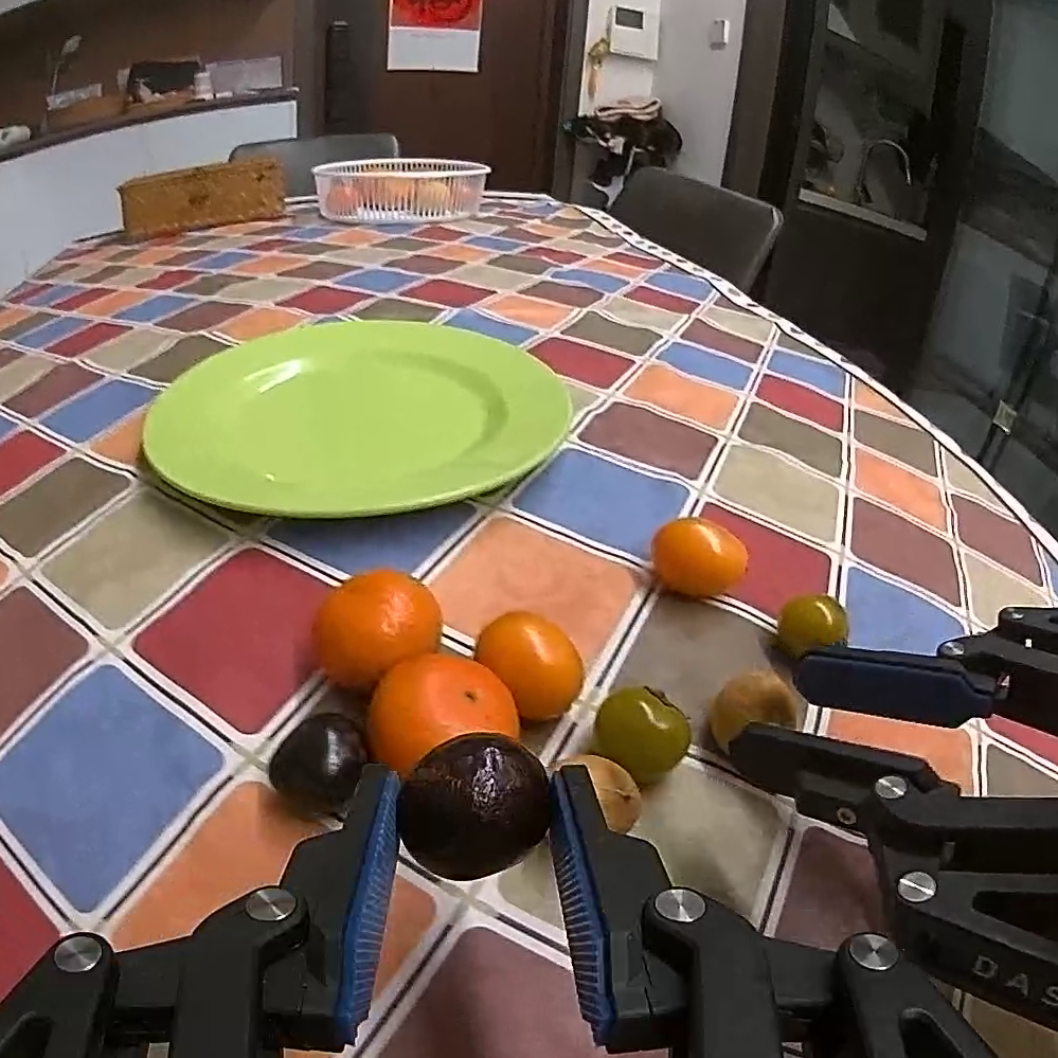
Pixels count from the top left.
The green plate sits 32.2 centimeters from the camera.
Ranking the brown fruit located at (619, 794) and the woven box located at (230, 192) by depth, the farther comes out as the woven box.
A grasp on the dark fruit located at (478, 804) requires a jaw opening of about 3.0 centimeters.
The distance from the camera to the dark fruit located at (478, 804) is 11.1 centimeters.
